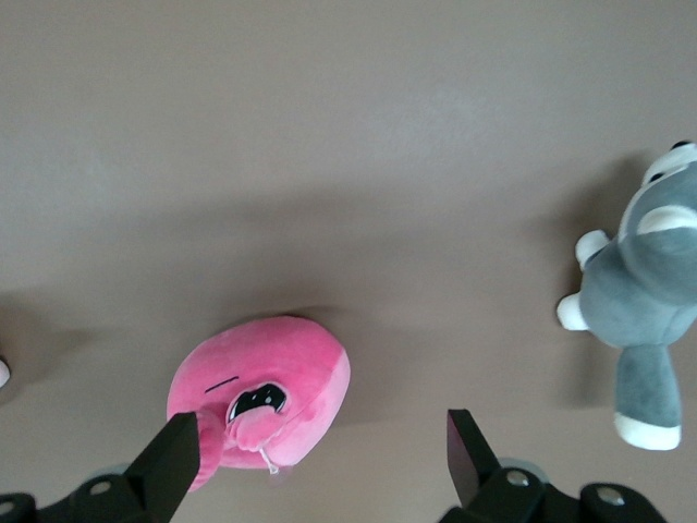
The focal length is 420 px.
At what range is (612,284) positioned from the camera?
0.39 metres

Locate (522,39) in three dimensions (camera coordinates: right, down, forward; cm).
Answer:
(16.8, -22.0, 41.1)

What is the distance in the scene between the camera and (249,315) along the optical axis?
49.2 cm

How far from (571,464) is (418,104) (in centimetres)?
47.0

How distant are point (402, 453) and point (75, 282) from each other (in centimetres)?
44.5

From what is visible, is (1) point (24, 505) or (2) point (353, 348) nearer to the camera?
(1) point (24, 505)

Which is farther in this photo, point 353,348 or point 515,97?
point 353,348

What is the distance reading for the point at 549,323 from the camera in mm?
477

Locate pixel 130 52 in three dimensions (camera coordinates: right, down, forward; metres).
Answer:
(-0.227, -0.216, 0.429)

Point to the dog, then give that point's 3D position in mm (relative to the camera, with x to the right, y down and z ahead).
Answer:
(643,316), at (265, 48, 379)

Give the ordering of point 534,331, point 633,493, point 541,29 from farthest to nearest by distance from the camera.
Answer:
point 534,331
point 541,29
point 633,493

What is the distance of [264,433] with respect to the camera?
0.31m

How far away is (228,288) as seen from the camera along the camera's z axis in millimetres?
484

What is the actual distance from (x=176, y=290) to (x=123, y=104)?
209 millimetres

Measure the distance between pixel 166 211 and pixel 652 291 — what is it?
48.4 cm

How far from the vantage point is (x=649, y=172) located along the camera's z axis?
0.37 meters

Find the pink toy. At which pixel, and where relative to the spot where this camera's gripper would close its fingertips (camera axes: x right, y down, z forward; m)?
[266,398], offset (-0.056, 0.046, 0.167)

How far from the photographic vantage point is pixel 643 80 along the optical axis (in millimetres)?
414

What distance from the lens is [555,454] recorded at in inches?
20.36
